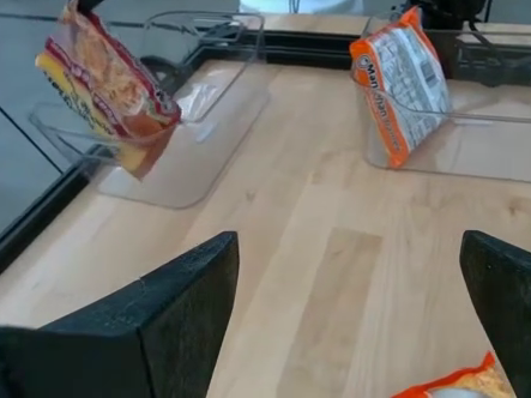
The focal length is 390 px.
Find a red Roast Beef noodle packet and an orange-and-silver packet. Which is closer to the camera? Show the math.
Red Roast Beef noodle packet: at (107, 84), depth ≈ 30.9 cm
Orange-and-silver packet: at (403, 86), depth ≈ 40.4 cm
Compare the depths: 30.9 < 40.4
Answer: red Roast Beef noodle packet
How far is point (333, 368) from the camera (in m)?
0.286
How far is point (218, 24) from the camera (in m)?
0.669
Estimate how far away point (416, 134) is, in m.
0.414
